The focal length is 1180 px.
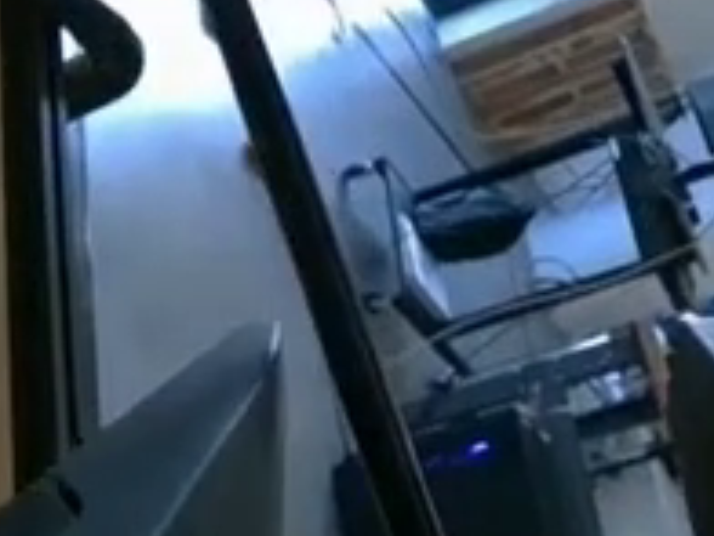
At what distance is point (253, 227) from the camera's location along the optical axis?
117.06 inches

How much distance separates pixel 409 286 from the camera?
354.1cm

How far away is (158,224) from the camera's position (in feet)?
8.258

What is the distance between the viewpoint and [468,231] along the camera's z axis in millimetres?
3741

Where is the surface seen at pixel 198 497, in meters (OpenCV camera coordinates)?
(-0.010, 0.014, 0.073)

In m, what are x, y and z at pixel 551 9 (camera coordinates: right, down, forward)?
(0.902, -1.194, 5.339)

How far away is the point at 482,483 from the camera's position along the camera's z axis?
2842mm

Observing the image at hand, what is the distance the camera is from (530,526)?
2.747 meters

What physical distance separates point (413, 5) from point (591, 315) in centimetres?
209.7

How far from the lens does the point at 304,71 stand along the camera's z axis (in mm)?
3633

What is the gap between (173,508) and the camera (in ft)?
0.231

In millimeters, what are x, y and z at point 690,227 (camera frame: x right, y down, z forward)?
(926, -114, 3253)

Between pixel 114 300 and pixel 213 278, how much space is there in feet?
1.507

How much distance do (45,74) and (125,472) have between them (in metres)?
0.470

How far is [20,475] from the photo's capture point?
442 mm
